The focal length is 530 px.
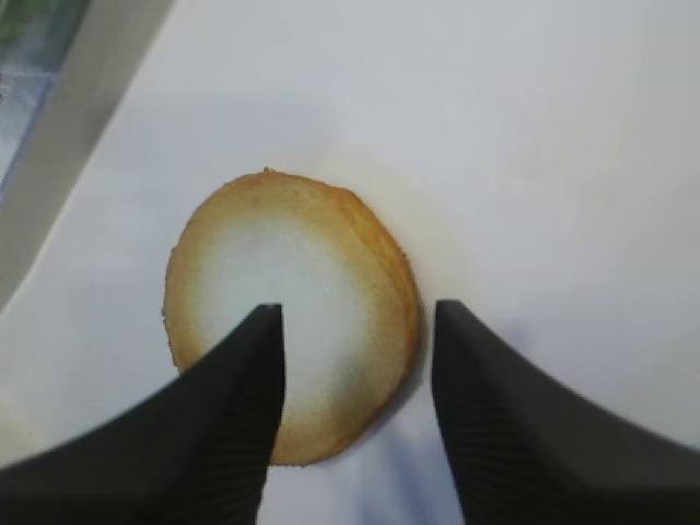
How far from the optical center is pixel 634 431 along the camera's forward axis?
0.07 meters

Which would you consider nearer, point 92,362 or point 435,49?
point 435,49

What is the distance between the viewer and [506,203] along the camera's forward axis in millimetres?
158

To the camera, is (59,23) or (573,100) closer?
(573,100)

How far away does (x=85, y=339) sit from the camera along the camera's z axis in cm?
23.9

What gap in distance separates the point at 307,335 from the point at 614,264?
0.09 meters

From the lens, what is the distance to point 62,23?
200 mm

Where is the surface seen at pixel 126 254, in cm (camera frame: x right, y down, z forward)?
(-9.4, 0.7, 22.5)

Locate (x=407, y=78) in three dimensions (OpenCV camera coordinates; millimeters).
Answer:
(17, -50, 167)

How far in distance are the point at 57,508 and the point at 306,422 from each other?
0.436ft

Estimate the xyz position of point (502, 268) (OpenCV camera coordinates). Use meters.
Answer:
(0.045, 0.009, 0.160)

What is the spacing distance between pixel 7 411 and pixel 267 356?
22.8 centimetres

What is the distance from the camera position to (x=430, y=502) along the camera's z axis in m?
0.18

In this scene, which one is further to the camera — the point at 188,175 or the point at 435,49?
the point at 188,175

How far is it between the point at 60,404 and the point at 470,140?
21.9cm

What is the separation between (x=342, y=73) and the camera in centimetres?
17.7

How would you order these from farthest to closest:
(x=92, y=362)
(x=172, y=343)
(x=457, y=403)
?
(x=92, y=362) > (x=172, y=343) > (x=457, y=403)

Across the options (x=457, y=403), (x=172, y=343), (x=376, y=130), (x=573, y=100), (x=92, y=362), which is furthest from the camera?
(x=92, y=362)

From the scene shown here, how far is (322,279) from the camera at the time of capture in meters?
0.17

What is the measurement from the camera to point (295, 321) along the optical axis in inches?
6.96

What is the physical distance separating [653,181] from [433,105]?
0.06m

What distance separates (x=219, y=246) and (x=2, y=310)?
0.14 meters

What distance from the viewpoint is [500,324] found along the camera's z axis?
0.533 feet
